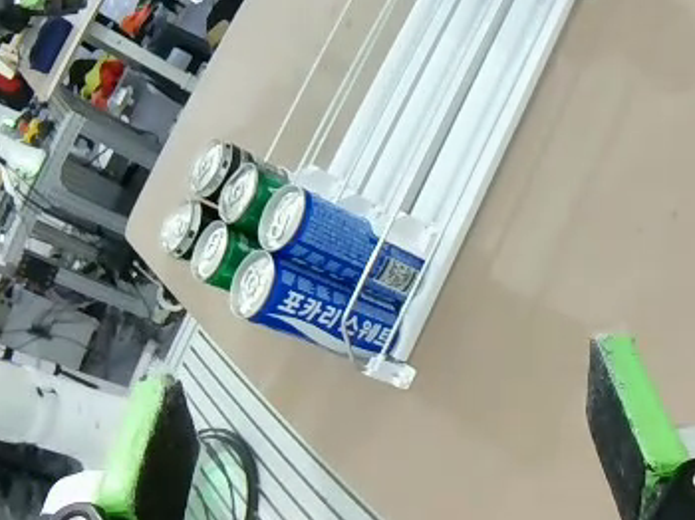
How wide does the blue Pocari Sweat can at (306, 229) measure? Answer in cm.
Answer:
5.0 cm
